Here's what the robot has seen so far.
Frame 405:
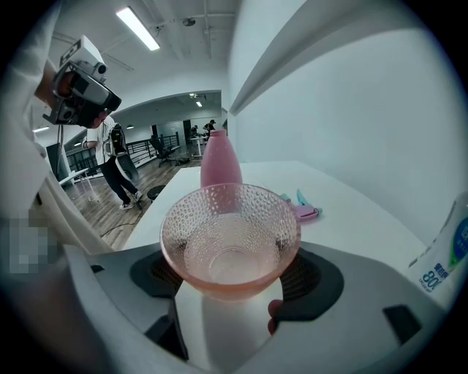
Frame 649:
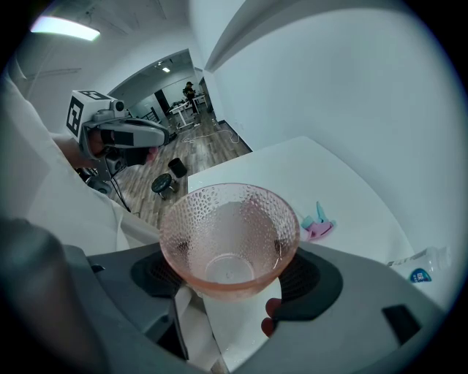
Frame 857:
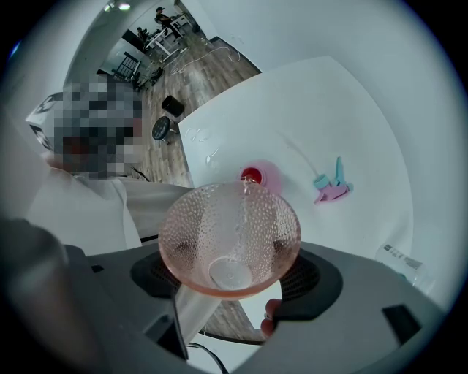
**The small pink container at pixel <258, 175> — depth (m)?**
Depth: 0.11 m.

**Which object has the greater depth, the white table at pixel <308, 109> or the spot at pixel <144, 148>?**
I'd go with the spot at pixel <144, 148>.

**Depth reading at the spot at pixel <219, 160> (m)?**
Close to 0.29 m.

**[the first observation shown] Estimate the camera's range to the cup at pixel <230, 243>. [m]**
About 0.10 m.

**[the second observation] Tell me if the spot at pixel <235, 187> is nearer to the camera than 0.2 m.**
Yes

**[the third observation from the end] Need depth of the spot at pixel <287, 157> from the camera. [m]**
About 0.72 m.

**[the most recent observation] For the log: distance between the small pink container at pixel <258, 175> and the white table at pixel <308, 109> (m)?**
About 0.26 m.

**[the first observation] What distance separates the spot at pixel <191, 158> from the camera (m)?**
The spot at pixel <191, 158> sits about 4.17 m away.

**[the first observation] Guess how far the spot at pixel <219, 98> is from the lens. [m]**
Depth: 3.97 m.

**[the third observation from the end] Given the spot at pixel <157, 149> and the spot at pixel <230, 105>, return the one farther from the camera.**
I think the spot at pixel <157, 149>.

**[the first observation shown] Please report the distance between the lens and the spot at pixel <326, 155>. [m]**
Approximately 0.39 m.

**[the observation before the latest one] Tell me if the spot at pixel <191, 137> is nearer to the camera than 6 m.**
Yes

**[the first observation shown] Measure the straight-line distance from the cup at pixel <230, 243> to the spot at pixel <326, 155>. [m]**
Looks like 0.55 m.

